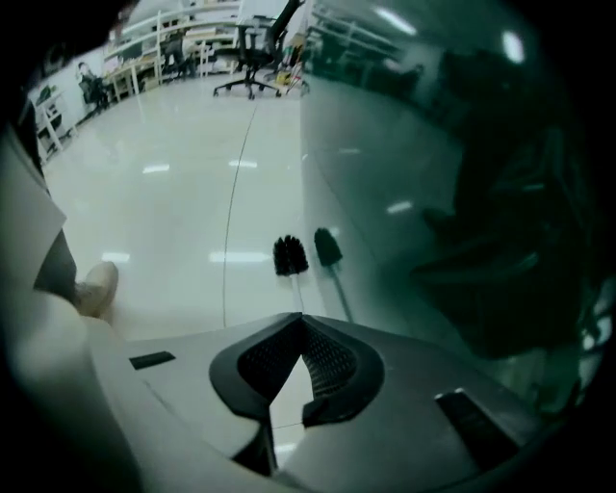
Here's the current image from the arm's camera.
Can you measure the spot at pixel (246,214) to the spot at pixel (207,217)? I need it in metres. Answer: Around 0.105 metres
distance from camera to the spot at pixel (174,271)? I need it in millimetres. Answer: Around 267 millimetres
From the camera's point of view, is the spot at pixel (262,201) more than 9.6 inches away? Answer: Yep
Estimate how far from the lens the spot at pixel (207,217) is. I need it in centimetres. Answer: Around 33.8 centimetres
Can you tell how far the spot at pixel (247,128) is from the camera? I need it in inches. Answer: Around 22.3 inches
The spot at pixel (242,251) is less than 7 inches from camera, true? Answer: Nope
